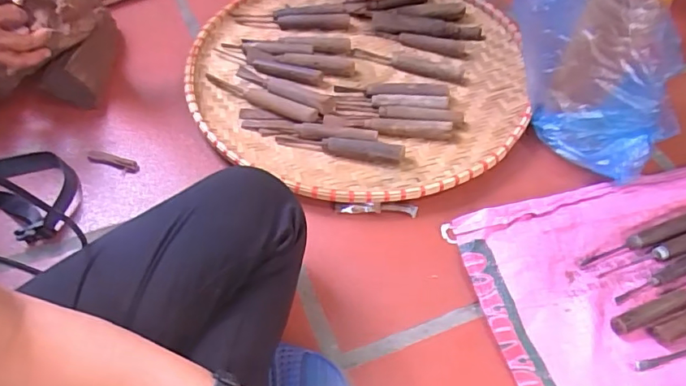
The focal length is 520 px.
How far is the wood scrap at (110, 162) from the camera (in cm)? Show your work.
Edge pixels: (87, 153), (139, 169)
Real span ~ 7.3 cm
Span in pixels = sqrt((139 - 87)**2 + (169 - 153)**2) = 54 px
Depth = focal length * real span / span in pixels = 520 * 7.3 / 54 = 70.3 cm
